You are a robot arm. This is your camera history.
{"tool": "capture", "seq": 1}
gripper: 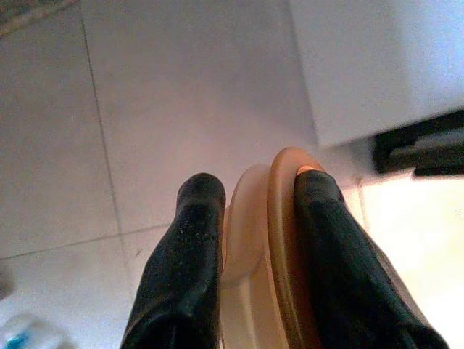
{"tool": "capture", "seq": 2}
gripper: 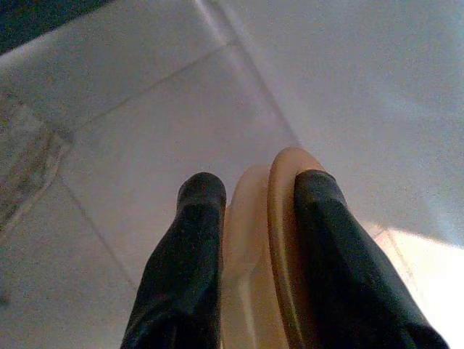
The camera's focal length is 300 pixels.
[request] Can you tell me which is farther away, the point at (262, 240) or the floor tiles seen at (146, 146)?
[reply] floor tiles seen at (146, 146)
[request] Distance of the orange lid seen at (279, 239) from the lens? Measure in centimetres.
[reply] 7.1
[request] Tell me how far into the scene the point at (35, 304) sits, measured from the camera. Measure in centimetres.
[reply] 67.5
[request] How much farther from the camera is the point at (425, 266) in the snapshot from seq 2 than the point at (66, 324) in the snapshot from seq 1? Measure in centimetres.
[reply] 13.1
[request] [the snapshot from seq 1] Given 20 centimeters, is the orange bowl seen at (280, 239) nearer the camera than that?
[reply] Yes.
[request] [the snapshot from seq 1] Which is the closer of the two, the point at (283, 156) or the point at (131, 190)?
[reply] point at (283, 156)
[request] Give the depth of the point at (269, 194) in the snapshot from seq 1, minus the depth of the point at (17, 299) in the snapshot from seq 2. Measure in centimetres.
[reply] -57.9
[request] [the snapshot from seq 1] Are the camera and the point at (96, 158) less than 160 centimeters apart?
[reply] Yes.
